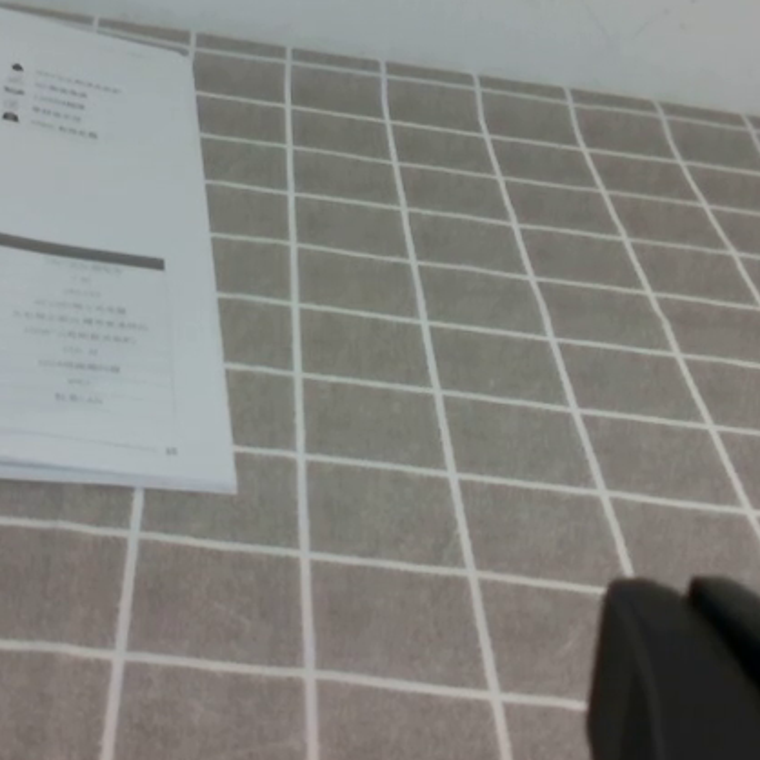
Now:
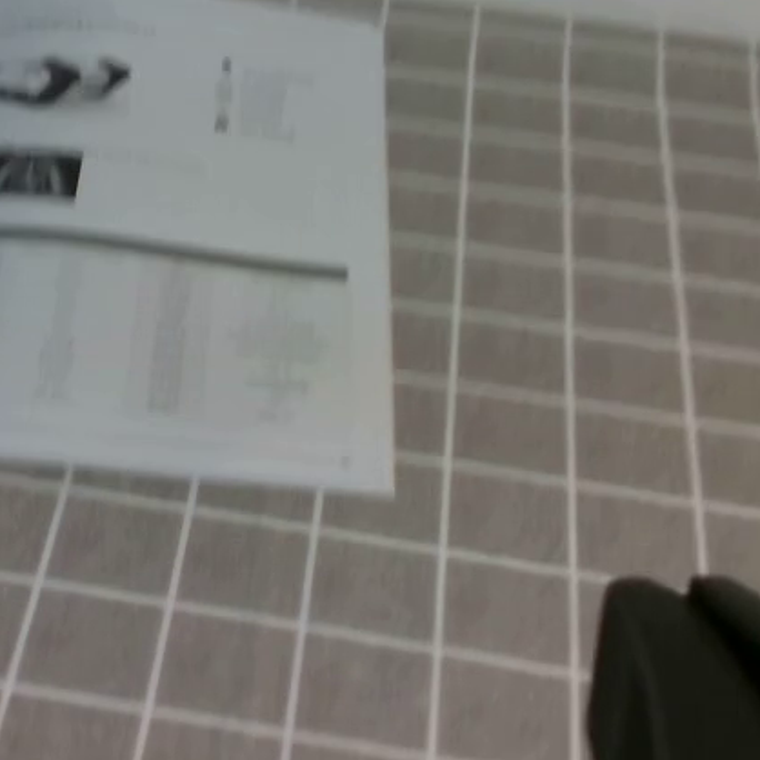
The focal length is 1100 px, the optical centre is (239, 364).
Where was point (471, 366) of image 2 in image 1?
[317, 358]
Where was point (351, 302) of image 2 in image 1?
[171, 289]
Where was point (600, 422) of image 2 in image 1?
[474, 411]
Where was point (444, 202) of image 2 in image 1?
[270, 208]
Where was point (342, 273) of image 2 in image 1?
[158, 263]
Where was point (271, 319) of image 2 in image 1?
[70, 302]
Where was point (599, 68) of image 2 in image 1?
[417, 102]
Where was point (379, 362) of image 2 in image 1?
[207, 351]
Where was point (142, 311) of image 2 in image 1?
out of view
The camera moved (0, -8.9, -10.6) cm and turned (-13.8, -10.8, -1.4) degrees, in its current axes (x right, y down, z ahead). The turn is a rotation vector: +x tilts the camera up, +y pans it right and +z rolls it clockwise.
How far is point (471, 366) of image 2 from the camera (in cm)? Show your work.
In image 1: (317, 358)
Lens distortion: small
Corrected for the turn = (317, 358) rotated by (13.8, 10.8, 1.4) degrees = (541, 87)
Shift in y = 87 - 366 = -279 px
Pixels from centre = 87 - 364 = -277 px
Depth = (focal length × move down - pixels from centre × move ahead) / shift = (1100 × (-8.9) - (-277) × (-10.6)) / (-279) = (-9790 - 2936.2) / (-279) = -12726.2 / (-279) = 45.6 cm
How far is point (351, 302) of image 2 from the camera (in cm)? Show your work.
In image 1: (171, 289)
Lens distortion: small
Corrected for the turn = (171, 289) rotated by (13.8, 10.8, 1.4) degrees = (387, 12)
Shift in y = 12 - 302 = -290 px
Pixels from centre = 12 - 364 = -352 px
Depth = (focal length × move down - pixels from centre × move ahead) / shift = (1100 × (-8.9) - (-352) × (-10.6)) / (-290) = (-9790 - 3731.2) / (-290) = -13521.2 / (-290) = 46.6 cm
